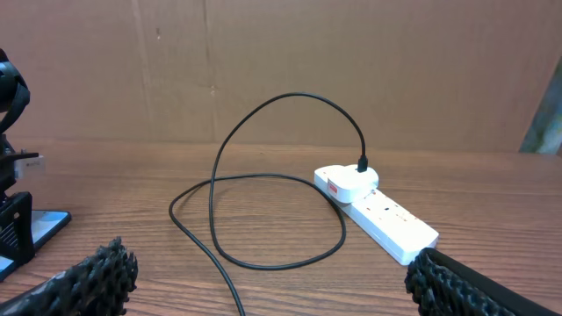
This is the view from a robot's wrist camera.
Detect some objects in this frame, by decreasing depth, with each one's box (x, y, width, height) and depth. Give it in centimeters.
- white power plug: [328, 164, 50, 40]; 39.2 cm
- white power strip: [314, 165, 124, 100]; 33.9 cm

